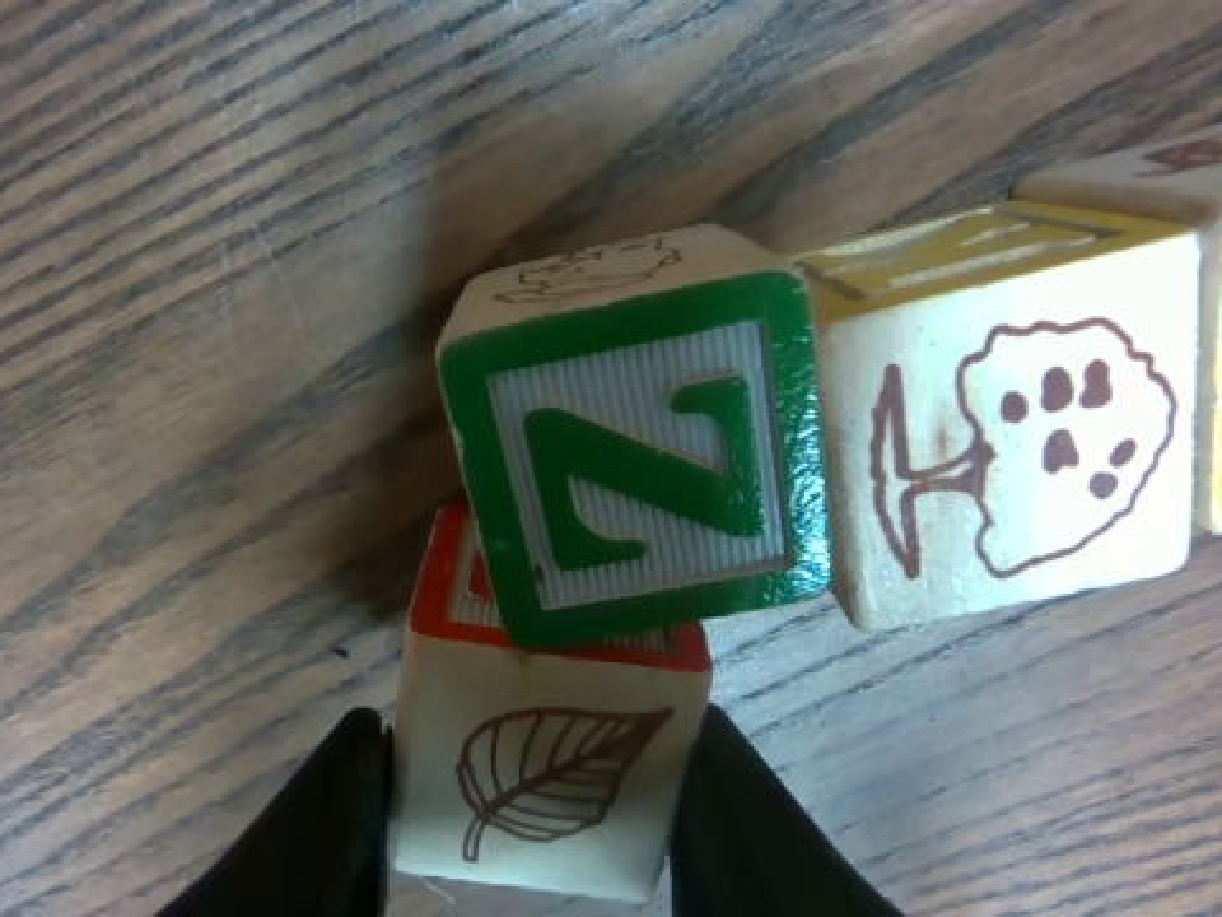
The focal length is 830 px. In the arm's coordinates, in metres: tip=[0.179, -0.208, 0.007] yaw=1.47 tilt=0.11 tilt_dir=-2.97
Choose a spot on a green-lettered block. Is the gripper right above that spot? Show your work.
Green-lettered block: pixel (630, 345)
Going straight down, the gripper lands at: (514, 753)
Gap right in the picture ≈ 0.009 m
Gap up in the picture ≈ 0.050 m
Picture right, in the arm's axes = (cos(yaw), sin(yaw)) = (cos(1.47), sin(1.47)) = (0.101, 0.995)
Picture up, in the arm's axes = (-sin(yaw), cos(yaw)) = (-0.995, 0.101)
Move = gap right × picture right + gap up × picture up = 0.009 × (0.101, 0.995) + 0.050 × (-0.995, 0.101) = (-0.049, 0.014) m
New position = tip + move = (0.179, -0.208) + (-0.049, 0.014) = (0.130, -0.194) m
Distance to move = √((-0.049)² + 0.014²) = 0.051 m
Lined up (within 0.02 m)? 0.051 ≥ 0.02, so no
